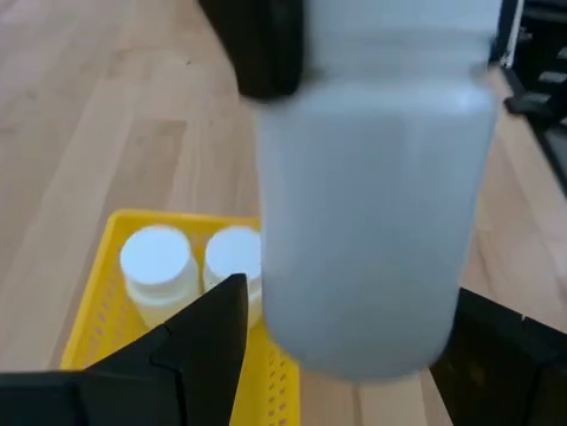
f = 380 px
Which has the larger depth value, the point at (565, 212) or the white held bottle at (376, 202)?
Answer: the point at (565, 212)
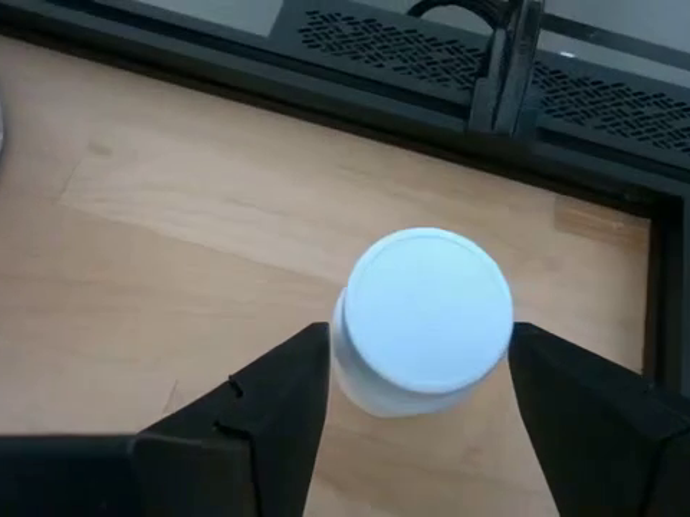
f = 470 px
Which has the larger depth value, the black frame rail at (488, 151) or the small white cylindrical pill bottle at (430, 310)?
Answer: the black frame rail
